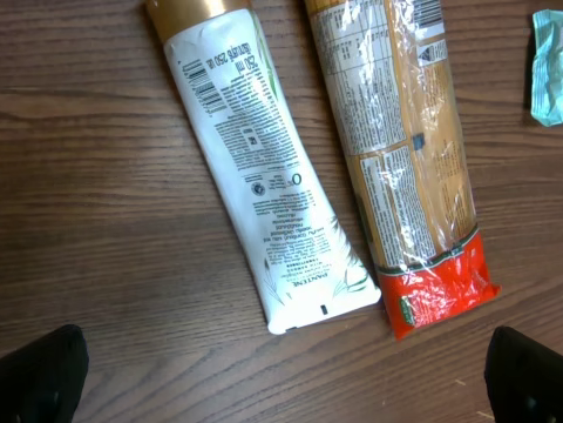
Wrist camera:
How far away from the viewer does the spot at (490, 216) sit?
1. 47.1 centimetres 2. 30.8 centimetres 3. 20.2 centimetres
2.
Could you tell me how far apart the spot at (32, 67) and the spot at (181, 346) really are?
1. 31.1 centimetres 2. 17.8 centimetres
2.
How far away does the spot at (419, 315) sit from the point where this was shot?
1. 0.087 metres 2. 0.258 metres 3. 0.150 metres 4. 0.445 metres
2.
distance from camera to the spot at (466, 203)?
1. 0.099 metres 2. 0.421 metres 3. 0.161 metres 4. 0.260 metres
4.
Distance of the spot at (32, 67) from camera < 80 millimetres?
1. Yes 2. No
2.
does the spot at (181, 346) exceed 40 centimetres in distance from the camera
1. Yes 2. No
2.
